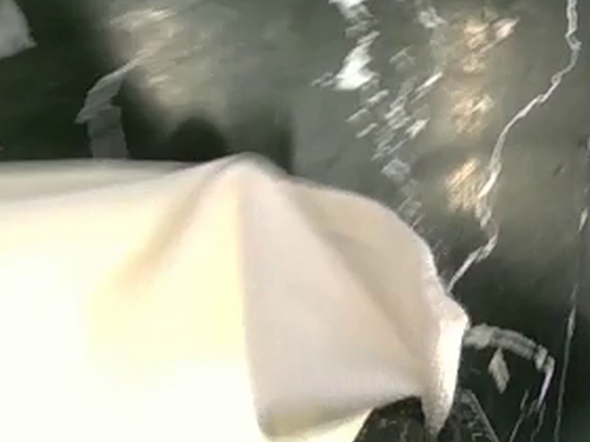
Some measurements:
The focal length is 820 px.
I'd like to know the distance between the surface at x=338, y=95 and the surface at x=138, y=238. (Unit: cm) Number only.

5.1

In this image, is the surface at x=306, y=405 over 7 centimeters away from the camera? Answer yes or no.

yes

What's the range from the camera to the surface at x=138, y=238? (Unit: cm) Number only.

16.9

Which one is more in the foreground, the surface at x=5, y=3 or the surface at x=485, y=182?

surface at x=5, y=3

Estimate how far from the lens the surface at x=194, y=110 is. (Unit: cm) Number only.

17.2

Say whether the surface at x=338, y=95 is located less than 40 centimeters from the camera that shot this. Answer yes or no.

yes

